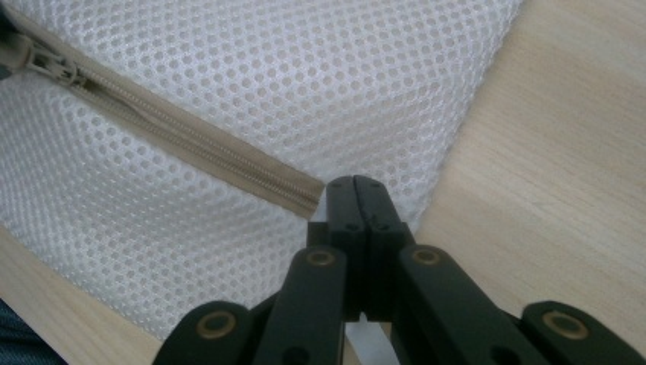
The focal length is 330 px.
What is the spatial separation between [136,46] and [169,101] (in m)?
0.026

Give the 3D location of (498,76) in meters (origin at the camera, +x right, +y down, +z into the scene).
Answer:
(0.059, -0.035, 0.109)

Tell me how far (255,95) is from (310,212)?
0.130 feet

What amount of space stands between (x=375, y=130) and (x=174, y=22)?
0.087 meters

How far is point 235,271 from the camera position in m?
0.104

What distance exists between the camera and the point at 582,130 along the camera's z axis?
104 millimetres

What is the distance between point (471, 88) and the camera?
10.1cm

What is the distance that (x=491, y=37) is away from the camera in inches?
4.22

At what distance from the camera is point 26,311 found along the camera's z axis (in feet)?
0.442

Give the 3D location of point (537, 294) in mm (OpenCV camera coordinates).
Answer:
(69, 36, 105)

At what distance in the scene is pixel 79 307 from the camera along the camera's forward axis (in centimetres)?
13.1

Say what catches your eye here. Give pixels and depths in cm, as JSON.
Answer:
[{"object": "slider", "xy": [49, 69], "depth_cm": 11.2}]

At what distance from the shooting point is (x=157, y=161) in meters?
0.103

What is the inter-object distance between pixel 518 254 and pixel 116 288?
0.133m

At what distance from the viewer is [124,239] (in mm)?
108
